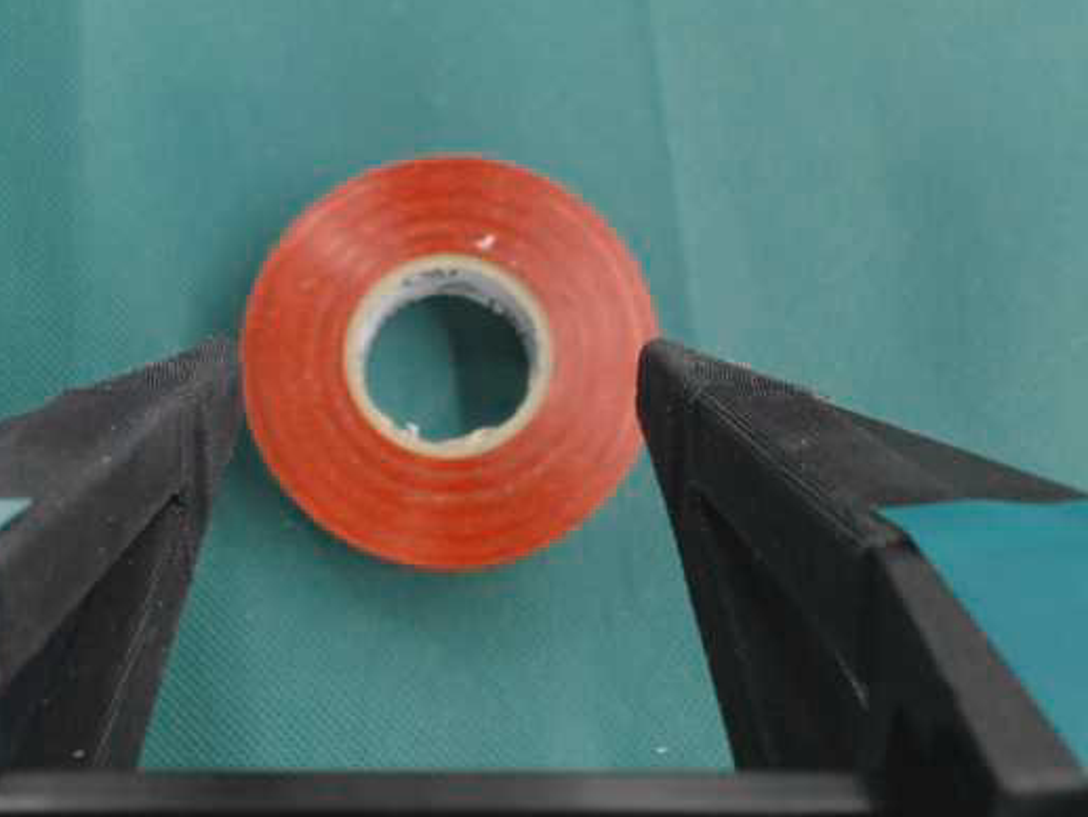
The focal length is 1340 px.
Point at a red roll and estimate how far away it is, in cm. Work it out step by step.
Location: (478, 228)
Edges: (419, 564), (471, 157)
Span in pixels = sqrt((471 - 419)^2 + (564 - 157)^2) = 410 px
True span ≈ 7.3 cm
Depth = focal length * true span / span in pixels = 1340 * 7.3 / 410 = 23.9 cm
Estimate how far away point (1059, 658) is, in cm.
8.6
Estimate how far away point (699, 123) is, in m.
0.264
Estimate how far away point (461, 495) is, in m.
0.228
